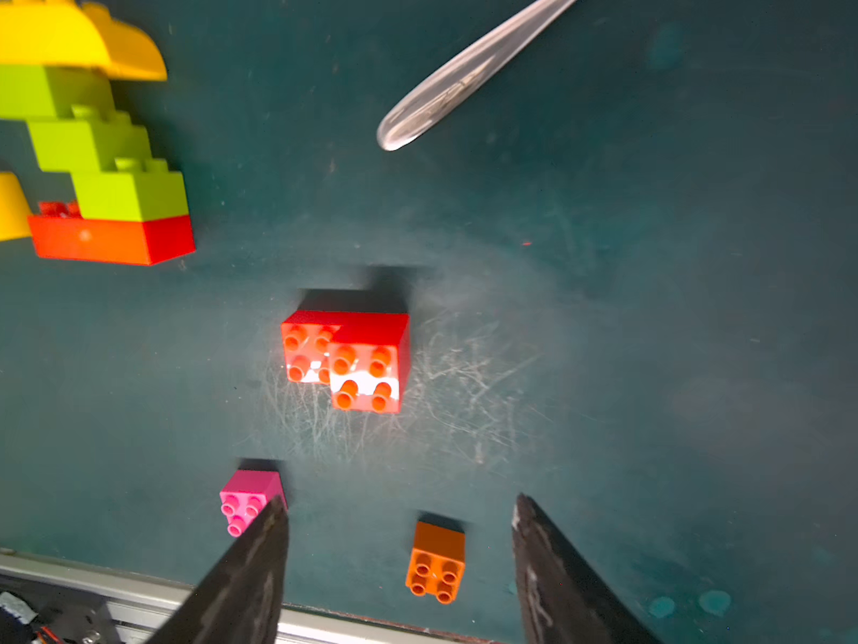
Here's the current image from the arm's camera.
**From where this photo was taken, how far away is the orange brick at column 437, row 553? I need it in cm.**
Close to 21.6 cm.

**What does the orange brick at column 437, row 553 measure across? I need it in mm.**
Around 32 mm, I'd say.

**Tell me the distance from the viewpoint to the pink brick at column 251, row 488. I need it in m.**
Roughly 0.227 m from the viewpoint.

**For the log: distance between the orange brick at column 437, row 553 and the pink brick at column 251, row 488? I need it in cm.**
Just about 12.0 cm.

